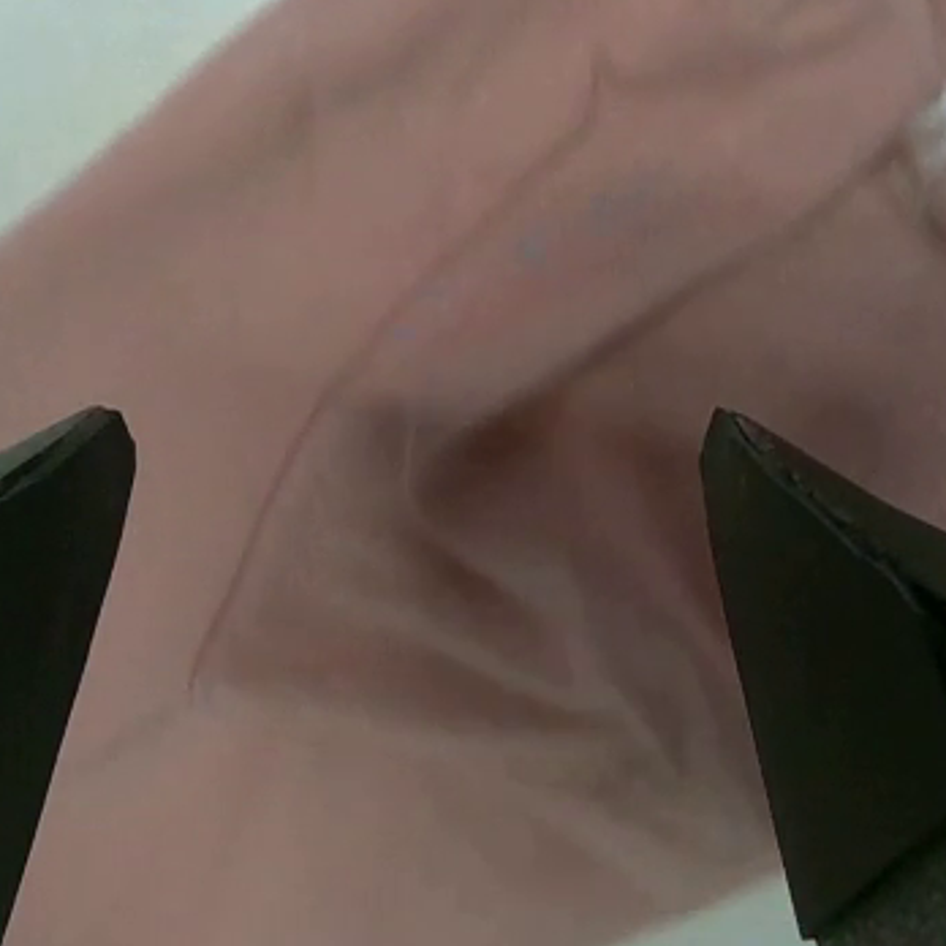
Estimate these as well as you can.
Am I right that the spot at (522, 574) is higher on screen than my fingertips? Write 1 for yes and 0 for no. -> 0.
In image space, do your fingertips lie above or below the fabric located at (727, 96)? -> Below.
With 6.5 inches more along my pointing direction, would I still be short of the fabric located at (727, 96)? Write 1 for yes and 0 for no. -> 0
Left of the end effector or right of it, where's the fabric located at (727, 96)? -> Right.
